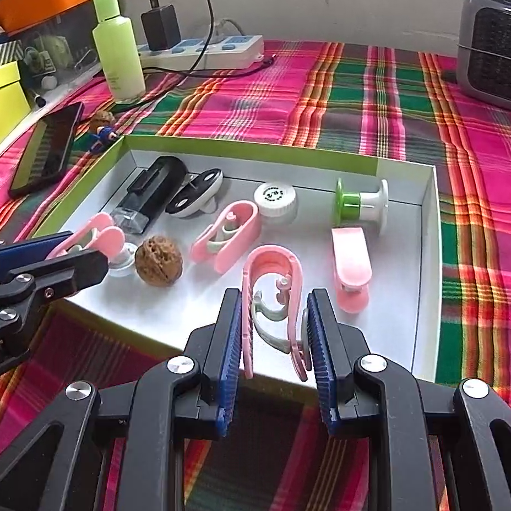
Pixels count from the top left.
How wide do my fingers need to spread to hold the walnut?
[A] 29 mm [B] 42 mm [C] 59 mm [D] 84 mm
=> A
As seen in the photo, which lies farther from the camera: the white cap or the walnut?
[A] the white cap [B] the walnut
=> A
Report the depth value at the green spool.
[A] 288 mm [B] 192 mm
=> B
